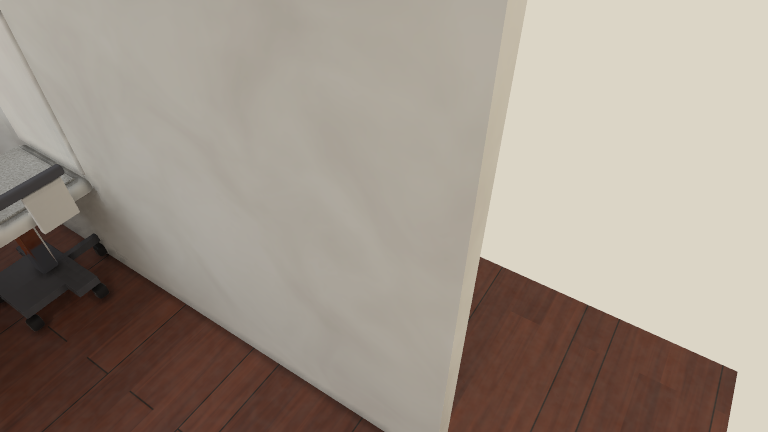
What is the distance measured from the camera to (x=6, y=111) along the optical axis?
2001 millimetres

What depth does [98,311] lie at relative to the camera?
7.185 feet

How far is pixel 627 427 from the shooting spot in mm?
1825

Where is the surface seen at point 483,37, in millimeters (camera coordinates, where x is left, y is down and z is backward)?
(-138, -248, -726)

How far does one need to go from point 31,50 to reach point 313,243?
3.545 ft

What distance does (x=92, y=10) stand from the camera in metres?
1.25

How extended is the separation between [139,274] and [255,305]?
851mm

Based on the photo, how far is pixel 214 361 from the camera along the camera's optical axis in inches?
79.47

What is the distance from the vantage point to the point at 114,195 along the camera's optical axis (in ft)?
6.29

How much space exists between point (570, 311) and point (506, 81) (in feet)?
5.29

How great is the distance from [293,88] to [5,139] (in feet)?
6.31

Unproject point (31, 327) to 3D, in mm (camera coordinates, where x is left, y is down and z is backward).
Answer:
(1411, 446, -2089)

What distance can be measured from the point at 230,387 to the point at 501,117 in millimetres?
1548

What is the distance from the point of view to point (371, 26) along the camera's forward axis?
32.32 inches

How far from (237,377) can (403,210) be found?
4.134 ft

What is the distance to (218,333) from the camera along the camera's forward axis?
211.0 cm

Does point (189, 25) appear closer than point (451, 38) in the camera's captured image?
No

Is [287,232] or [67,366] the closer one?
[287,232]

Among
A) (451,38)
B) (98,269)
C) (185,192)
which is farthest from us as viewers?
(98,269)

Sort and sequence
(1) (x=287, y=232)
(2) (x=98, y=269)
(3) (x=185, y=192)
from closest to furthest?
(1) (x=287, y=232) < (3) (x=185, y=192) < (2) (x=98, y=269)

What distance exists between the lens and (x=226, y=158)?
131.1cm

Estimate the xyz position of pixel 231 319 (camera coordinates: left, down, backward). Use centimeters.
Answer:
(58.8, 39.9, -201.3)

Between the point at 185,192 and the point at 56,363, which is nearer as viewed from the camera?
the point at 185,192
